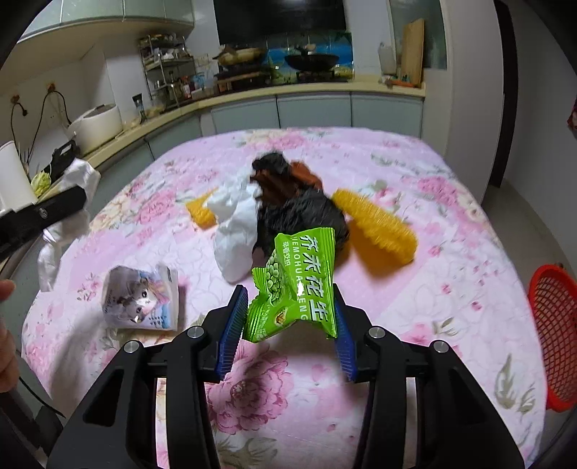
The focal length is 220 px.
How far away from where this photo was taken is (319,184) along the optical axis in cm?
22.4

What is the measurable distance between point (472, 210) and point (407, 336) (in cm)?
19.9

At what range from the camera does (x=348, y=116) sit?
3.073 feet

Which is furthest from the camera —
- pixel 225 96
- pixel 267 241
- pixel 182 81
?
pixel 182 81

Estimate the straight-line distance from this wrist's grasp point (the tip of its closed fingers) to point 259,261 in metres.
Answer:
0.069

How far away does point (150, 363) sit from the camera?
6.1 cm

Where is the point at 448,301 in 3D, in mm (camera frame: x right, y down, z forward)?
(123, 49, 131)

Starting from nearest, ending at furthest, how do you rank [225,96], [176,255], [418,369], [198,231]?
[418,369] < [176,255] < [198,231] < [225,96]

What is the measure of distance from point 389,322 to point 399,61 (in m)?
1.579

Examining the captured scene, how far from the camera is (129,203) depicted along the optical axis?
1.070 feet

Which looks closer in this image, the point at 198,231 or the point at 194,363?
the point at 194,363

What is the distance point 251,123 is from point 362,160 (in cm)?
90.2

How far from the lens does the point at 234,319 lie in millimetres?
89

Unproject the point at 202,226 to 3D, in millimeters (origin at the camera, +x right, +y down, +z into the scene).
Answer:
(-96, -12, 240)

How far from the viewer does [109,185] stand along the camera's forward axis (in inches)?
21.29

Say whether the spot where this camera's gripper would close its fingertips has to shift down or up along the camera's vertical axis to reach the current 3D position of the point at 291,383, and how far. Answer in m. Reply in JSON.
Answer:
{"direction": "down", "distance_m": 0.051}

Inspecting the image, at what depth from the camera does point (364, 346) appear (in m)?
0.071

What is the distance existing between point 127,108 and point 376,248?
54.87 inches

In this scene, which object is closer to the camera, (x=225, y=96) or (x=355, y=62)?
(x=225, y=96)

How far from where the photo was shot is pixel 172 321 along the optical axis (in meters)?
0.137

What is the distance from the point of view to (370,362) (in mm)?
63

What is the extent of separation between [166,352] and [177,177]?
36.7 centimetres

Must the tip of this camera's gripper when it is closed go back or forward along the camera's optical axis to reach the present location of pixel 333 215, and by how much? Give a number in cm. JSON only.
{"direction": "forward", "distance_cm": 2.9}

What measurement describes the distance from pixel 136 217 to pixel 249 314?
0.284 m

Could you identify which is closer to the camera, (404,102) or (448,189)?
(448,189)

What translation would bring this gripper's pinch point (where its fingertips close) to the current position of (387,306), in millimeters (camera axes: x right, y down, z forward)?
(72, 14, 15)

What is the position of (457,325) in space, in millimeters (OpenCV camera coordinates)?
(123, 64, 114)
